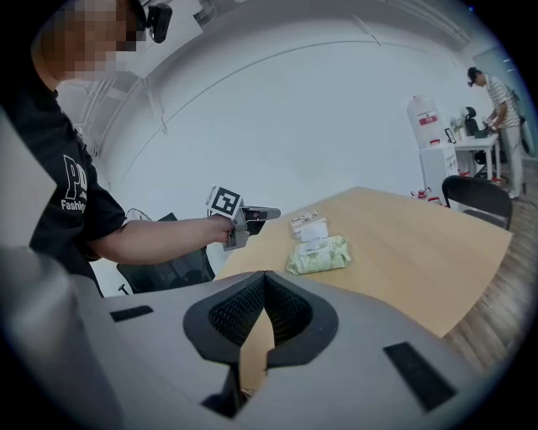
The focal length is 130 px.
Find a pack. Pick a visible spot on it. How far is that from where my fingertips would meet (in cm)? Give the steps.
Where the fingertips would meet: pixel (259, 270), depth ≈ 10.7 cm
Pack: pixel (319, 255), depth ≈ 33.7 cm
Ahead = object depth - fingertip depth = 33.7 - 10.7 = 23.0 cm
Right of the fingertips ≈ 15.8 cm
Down from the fingertips ≈ 7.5 cm
Straight-line distance = √(ahead² + right² + down²) = √(23.0² + 15.8² + 7.5²) = 28.9 cm
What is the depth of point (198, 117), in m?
0.950
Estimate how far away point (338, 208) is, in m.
0.705
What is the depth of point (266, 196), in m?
1.064
